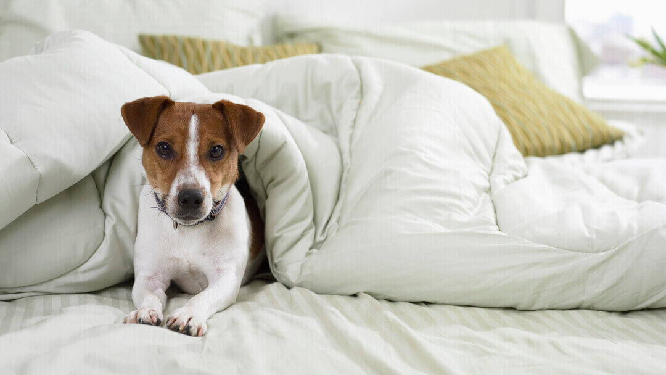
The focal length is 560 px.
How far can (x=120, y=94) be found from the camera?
1.37m

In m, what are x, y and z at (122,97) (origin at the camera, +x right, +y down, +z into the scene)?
(-0.51, -0.22, 1.37)

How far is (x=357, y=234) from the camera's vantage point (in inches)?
52.7

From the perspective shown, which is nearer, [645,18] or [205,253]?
[205,253]

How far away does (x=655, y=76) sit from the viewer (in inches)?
144

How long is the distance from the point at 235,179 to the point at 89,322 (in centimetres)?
46

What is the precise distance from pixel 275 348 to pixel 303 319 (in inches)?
5.7

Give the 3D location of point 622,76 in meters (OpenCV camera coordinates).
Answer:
(1.88, -0.72, 3.66)

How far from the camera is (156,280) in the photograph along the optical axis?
131cm

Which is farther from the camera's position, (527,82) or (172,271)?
(527,82)

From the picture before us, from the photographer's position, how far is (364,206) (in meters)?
1.41

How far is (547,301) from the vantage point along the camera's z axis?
121cm

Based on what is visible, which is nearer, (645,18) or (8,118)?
(8,118)

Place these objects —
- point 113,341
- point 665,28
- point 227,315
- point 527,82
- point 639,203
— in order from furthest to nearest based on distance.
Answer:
point 665,28, point 527,82, point 639,203, point 227,315, point 113,341

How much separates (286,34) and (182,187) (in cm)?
170

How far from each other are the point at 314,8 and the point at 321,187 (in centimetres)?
176

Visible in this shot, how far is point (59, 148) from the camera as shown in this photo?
47.3 inches

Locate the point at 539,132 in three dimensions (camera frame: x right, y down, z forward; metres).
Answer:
(0.80, -0.21, 2.17)

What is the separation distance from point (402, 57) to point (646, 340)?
1.80 meters

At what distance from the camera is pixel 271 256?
147cm

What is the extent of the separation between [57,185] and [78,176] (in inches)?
2.0

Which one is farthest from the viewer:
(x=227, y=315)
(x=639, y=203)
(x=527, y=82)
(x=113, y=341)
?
(x=527, y=82)

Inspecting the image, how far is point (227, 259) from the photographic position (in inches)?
52.3
